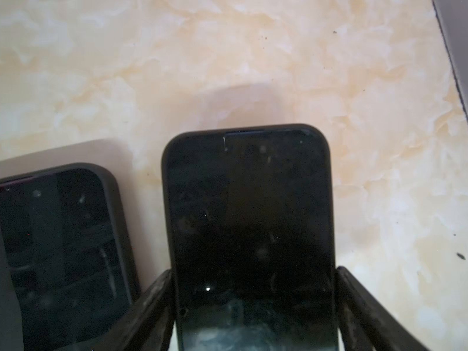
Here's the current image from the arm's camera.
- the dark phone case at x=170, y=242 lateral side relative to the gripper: Left.
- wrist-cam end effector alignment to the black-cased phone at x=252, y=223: 0.00 metres to the right, 0.03 metres up.
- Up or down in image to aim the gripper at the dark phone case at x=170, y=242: Up.
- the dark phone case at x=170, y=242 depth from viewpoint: 0.08 metres.
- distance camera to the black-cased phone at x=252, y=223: 0.08 metres.
